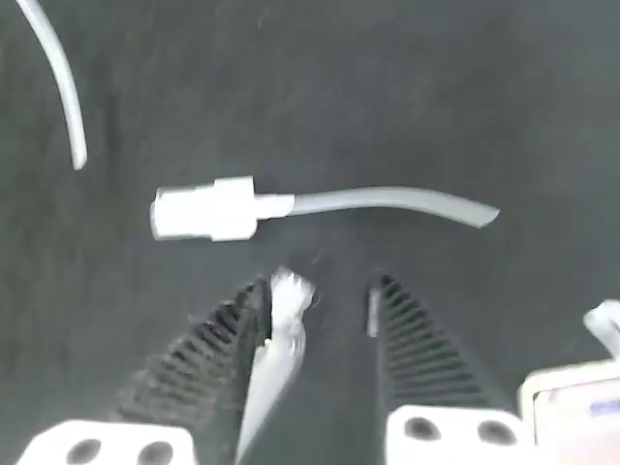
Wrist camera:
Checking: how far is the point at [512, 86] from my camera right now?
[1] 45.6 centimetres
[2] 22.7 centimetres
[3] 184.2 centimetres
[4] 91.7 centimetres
[2] 22.7 centimetres
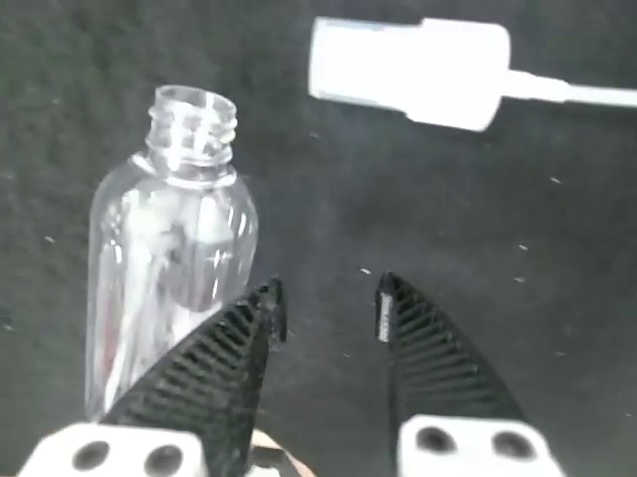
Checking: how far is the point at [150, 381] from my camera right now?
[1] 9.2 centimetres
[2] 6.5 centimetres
[1] 9.2 centimetres
